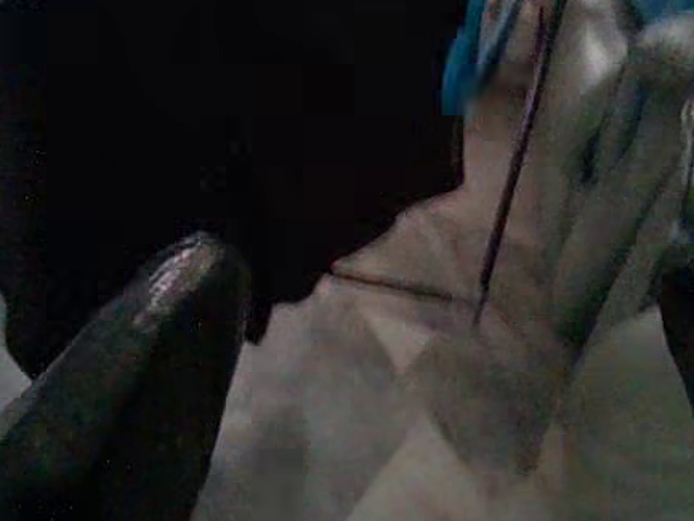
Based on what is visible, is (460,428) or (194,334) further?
(460,428)

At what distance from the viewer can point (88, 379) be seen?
2.62 inches

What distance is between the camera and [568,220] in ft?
3.238

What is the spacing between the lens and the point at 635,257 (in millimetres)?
623

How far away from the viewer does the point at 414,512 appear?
0.875 metres

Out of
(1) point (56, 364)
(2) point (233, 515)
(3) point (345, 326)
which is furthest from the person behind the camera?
(3) point (345, 326)

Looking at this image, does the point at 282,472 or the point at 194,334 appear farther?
the point at 282,472

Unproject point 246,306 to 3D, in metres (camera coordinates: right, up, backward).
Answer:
(-0.015, -0.007, -0.102)

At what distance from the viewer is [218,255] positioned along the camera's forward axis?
0.091 metres

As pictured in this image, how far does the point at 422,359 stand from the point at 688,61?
1.917 feet

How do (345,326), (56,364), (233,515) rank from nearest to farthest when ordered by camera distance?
(56,364), (233,515), (345,326)

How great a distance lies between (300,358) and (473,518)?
34.6 cm

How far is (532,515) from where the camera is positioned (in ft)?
2.906

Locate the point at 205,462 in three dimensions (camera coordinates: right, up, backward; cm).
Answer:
(-1.8, -2.6, -8.7)

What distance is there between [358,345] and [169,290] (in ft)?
3.238

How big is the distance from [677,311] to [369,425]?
89.3cm

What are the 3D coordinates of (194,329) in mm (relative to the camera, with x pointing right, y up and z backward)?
(-18, -8, -80)

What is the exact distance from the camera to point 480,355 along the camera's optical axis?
1.070m

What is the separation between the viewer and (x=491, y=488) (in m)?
0.908

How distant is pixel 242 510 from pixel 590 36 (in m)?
0.837

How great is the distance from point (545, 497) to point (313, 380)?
1.230ft

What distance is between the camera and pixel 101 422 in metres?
0.063

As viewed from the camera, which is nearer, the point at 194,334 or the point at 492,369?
the point at 194,334
